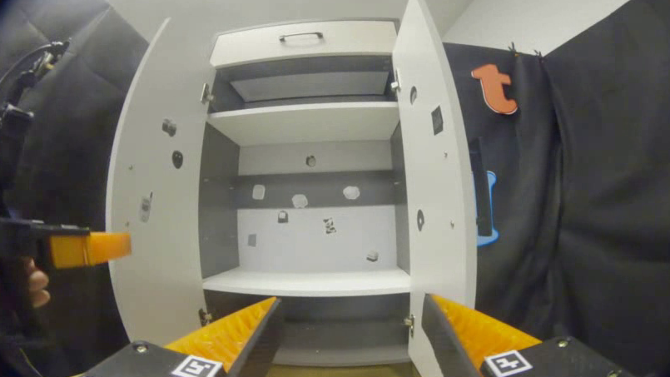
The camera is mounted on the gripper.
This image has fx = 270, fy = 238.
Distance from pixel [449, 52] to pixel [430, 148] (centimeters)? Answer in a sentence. The vector from pixel [430, 148] to pixel [449, 52] has a length of 94.7 centimetres.
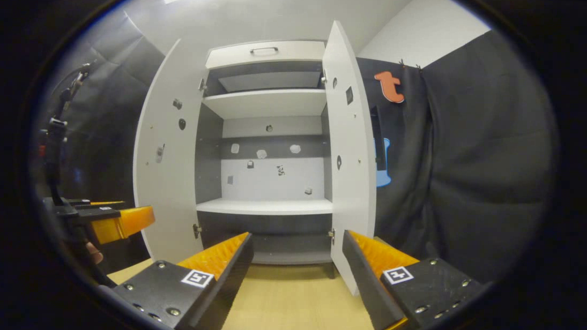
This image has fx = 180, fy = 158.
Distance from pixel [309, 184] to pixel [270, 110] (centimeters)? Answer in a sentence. The vector from pixel [270, 110] to pixel [309, 184] has a length of 43.7 centimetres.
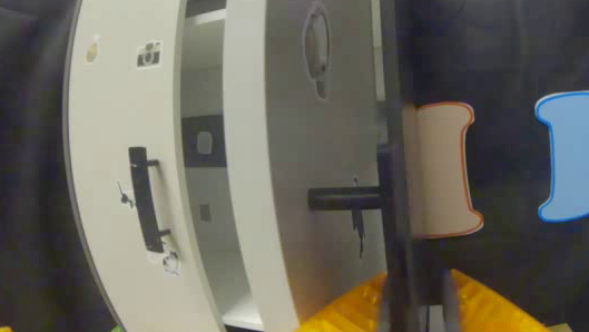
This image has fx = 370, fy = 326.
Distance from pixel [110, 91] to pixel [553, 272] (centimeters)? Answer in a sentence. The vector from pixel [553, 272] to pixel [110, 91] has a length of 96.3 centimetres.
